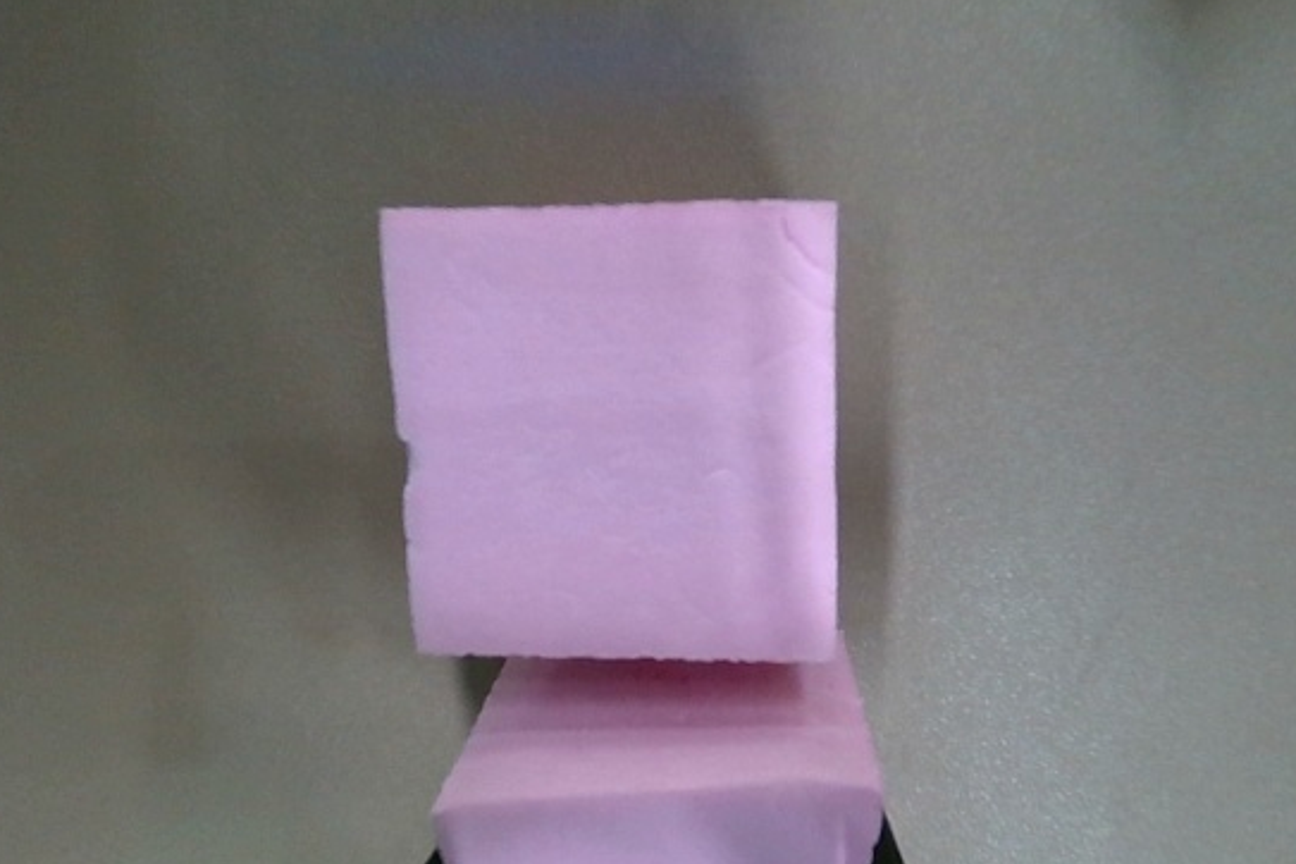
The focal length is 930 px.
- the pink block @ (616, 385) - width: 2.3 inches
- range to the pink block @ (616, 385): 4.8 inches
